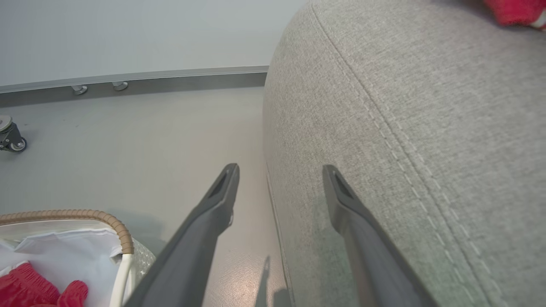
- Give an estimate of the distance between the point at (361, 263) and the grey metal skirting strip @ (170, 74). Report lengths in millimetres.
= 589
- Give an estimate of the distance between the point at (132, 60) and the plain pale wall @ (128, 33). Report lengths in millimetres.
= 64
- Give an estimate of the distance between the point at (211, 221) and the point at (347, 147). Report lengths in millimetres.
= 83
- Give an estimate of the distance between the point at (448, 253) and the point at (493, 178). Report lengths in millimetres.
= 34
- Would you say the grey metal skirting strip @ (170, 74) or the point at (448, 253) is farther from the camera?
= grey metal skirting strip @ (170, 74)
- Would the plain pale wall @ (128, 33) be more than 210 mm from the camera in this shot? (yes/no)
= yes
- Work out how far the point at (132, 60) is from the camera's viewpoint. Report lengths in millimetres.
= 478
- how far away is the point at (347, 147) from the camera in this shot
Report lengths in millimetres.
= 119
